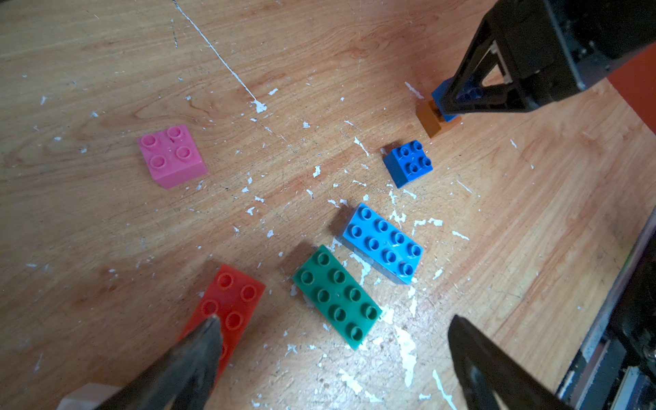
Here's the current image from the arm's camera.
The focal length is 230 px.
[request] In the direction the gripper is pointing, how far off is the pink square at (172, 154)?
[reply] 95 mm
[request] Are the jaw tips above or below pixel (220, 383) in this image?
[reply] Above
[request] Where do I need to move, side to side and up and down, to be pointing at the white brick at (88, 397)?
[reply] Left 128 mm / down 54 mm
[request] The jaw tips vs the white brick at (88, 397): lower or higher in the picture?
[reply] Higher
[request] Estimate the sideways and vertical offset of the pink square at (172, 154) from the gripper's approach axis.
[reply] Left 112 mm / up 41 mm
